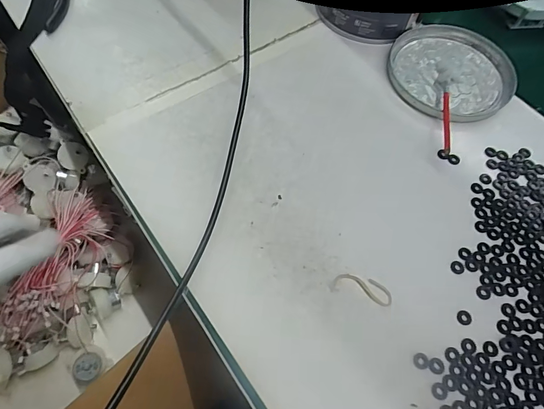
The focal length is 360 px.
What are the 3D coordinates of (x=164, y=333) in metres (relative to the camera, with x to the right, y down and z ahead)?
(-0.099, 0.118, 0.329)

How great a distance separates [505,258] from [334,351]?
165 mm

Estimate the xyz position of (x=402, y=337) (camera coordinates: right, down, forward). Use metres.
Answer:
(0.095, 0.096, 0.261)

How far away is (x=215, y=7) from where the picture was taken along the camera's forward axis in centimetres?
42.1

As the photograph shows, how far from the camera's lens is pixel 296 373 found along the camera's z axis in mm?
250

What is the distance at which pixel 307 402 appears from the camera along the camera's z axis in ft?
0.795

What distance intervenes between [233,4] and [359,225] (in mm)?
303

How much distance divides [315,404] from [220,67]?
1.053 ft

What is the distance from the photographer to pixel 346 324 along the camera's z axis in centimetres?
26.4

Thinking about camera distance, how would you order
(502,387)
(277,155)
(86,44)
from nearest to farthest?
(502,387) < (277,155) < (86,44)

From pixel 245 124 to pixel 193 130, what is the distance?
5.0 centimetres

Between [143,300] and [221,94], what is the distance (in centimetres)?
23.9

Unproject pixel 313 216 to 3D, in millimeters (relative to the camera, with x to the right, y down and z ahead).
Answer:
(36, 10, 307)

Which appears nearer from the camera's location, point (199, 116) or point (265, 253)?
point (265, 253)

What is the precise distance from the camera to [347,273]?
11.18 inches

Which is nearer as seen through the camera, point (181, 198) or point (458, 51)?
point (181, 198)

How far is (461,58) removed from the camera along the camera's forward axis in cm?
39.9

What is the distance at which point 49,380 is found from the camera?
0.373m

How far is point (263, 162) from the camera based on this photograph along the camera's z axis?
329 mm

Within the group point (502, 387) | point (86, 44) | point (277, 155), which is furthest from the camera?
point (86, 44)

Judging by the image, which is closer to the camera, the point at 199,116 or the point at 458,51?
the point at 199,116

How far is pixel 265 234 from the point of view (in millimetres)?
295

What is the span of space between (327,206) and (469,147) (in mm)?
155
